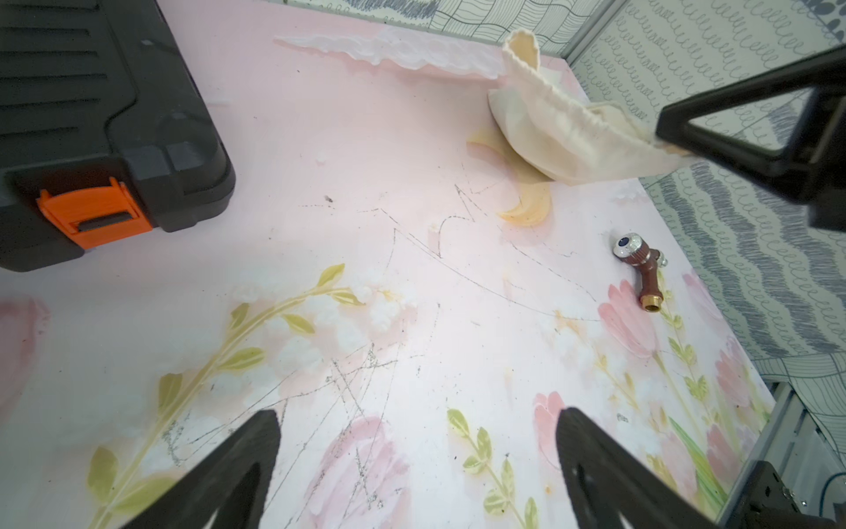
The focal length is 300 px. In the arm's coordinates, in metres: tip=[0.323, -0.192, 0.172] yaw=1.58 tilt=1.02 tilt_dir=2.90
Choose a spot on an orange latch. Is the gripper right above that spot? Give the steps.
Orange latch: at (93, 216)
Going straight down, the gripper lands at: (341, 428)
Gap right in the image ≈ -0.161 m
Gap up in the image ≈ 0.100 m
Image right, in the arm's axes = (cos(yaw), sin(yaw)) = (cos(1.58), sin(1.58)) = (-0.009, 1.000)
Image up, in the arm's axes = (-sin(yaw), cos(yaw)) = (-1.000, -0.009)
Move = gap right × image right + gap up × image up = -0.161 × (-0.009, 1.000) + 0.100 × (-1.000, -0.009) = (-0.099, -0.162) m
Goal = tip + move = (0.323, -0.192) + (-0.099, -0.162) = (0.224, -0.354) m
Distance to move = √((-0.099)² + (-0.162)²) = 0.190 m
Lined up (within 0.02 m)? 0.190 ≥ 0.02, so no
